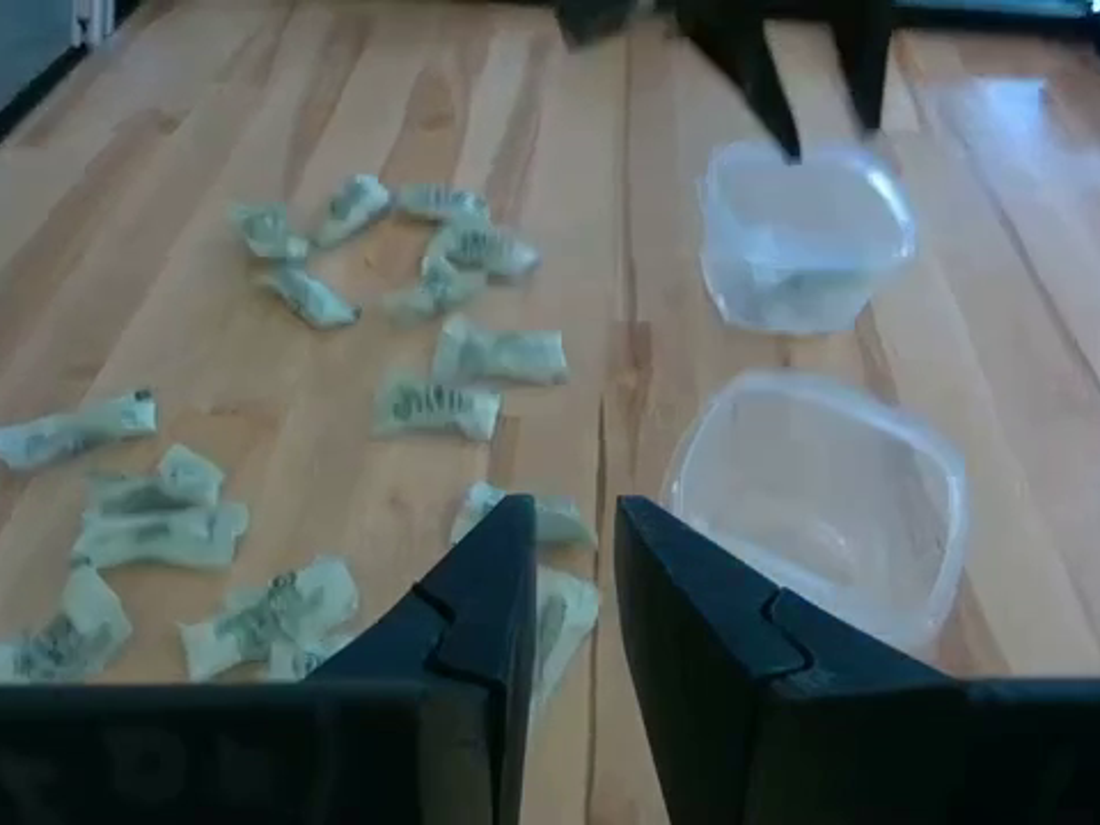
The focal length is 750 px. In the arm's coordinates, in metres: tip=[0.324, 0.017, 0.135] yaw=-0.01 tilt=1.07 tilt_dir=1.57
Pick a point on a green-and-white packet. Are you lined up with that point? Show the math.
Green-and-white packet: pixel (49, 438)
Where the gripper would land if lowered straight down: (568, 796)
Error right in the picture ≈ -0.201 m
Error up in the picture ≈ 0.126 m
Picture right, in the arm's axes = (cos(yaw), sin(yaw)) = (cos(-0.01), sin(-0.01)) = (1.000, -0.010)
Picture up, in the arm's axes = (-sin(yaw), cos(yaw)) = (0.010, 1.000)
Move = error right × picture right + error up × picture up = -0.201 × (1.000, -0.010) + 0.126 × (0.010, 1.000) = (-0.200, 0.128) m
Goal = tip + move = (0.324, 0.017) + (-0.200, 0.128) = (0.124, 0.145) m
Length of the move = √((-0.200)² + 0.128²) = 0.237 m
Lined up (within 0.02 m)? 0.237 ≥ 0.02, so no
